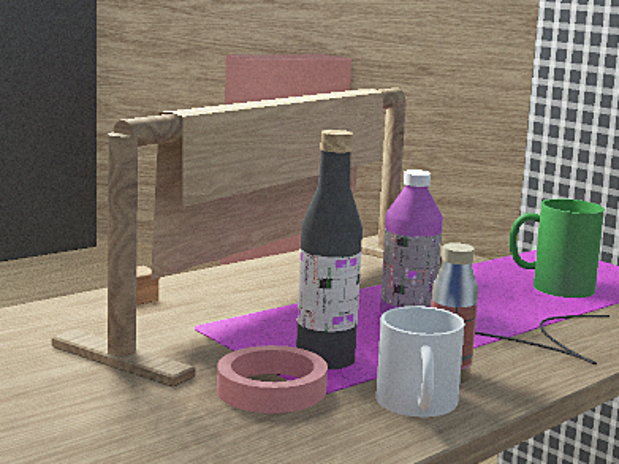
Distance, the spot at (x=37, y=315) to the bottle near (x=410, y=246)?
41.1 cm

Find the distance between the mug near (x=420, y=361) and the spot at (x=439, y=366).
1.8 cm

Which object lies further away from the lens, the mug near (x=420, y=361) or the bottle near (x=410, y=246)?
The bottle

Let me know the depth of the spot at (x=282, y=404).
88.0 cm

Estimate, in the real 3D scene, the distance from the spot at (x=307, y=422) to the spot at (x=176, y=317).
29.4 cm

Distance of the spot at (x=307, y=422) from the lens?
87.0 cm

